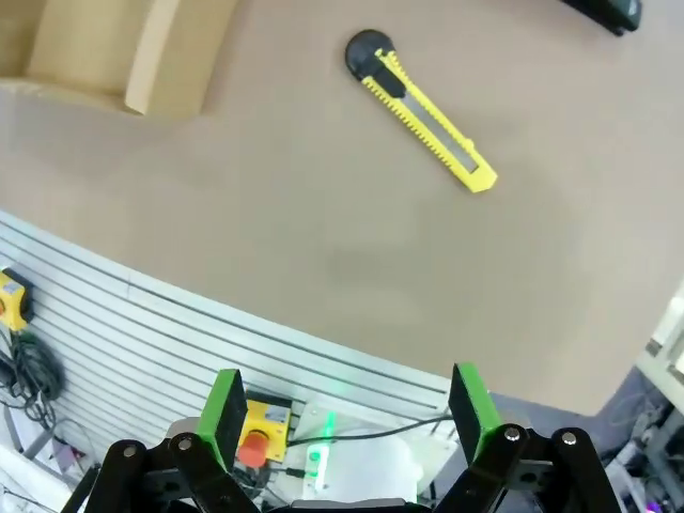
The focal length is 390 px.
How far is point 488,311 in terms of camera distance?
1.035 ft

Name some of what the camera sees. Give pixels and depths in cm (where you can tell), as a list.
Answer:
- knife (422, 122): 26.3 cm
- black stapler (608, 12)

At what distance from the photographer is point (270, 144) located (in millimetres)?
280

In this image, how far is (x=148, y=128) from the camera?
0.280m

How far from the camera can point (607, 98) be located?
9.52 inches

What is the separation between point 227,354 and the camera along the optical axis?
0.510 meters

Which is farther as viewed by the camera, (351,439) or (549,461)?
(351,439)

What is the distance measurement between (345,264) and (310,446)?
350 mm

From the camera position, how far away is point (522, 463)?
8.3 centimetres

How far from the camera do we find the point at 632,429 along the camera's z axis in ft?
4.921

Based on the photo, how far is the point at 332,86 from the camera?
26.1 centimetres

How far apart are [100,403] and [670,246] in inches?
34.25

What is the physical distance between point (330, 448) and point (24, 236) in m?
0.598

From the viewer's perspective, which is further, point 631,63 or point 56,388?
point 56,388

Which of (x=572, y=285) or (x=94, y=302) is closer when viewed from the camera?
(x=572, y=285)

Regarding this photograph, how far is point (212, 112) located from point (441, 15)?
0.622 ft

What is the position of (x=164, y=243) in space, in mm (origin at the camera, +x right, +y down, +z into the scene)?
(-158, -18, 315)

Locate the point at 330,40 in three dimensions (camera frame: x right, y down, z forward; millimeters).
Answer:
(-9, -163, 249)
